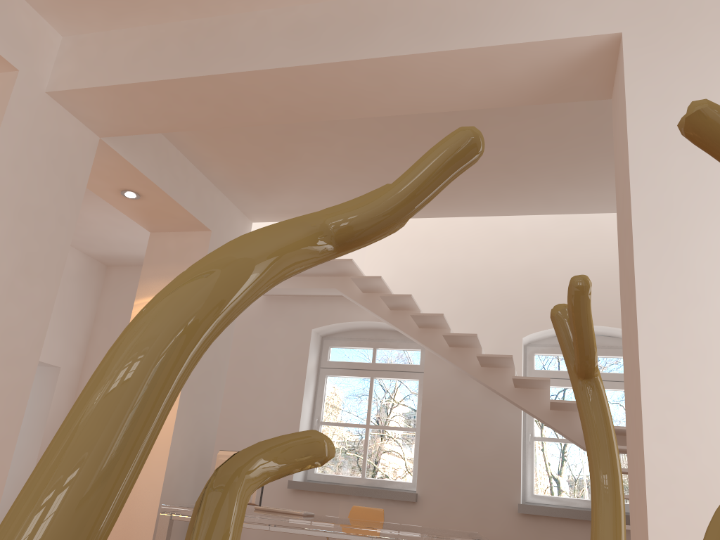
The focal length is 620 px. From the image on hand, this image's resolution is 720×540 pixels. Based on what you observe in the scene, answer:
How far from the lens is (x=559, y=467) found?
25.4ft

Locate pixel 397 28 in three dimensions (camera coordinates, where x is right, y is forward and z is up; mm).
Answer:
(188, 3119, 1208)

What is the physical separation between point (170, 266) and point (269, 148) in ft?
4.86

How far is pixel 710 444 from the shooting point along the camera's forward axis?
6.96 ft

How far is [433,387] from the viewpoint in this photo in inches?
253

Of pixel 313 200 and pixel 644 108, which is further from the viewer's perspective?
pixel 313 200

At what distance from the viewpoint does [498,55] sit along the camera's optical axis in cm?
299

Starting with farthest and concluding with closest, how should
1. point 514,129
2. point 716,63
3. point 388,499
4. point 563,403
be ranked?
point 388,499
point 563,403
point 514,129
point 716,63

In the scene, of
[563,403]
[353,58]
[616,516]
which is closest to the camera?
[616,516]

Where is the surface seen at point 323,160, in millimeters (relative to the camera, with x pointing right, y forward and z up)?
(-286, 4929, 864)

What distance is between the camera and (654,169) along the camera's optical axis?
8.23ft

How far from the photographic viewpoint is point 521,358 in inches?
247

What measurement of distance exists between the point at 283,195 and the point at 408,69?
264 centimetres

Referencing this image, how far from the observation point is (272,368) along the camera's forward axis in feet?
22.9

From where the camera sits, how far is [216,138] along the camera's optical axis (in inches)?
188

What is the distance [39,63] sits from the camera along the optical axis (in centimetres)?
363

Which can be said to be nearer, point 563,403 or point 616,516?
point 616,516

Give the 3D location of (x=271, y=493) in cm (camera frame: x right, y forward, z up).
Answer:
(-92, 649, -232)

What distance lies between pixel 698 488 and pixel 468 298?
4.58 meters

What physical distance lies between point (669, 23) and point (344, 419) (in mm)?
6946

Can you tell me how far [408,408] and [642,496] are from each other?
6.41 metres

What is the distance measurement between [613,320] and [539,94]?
3607 mm
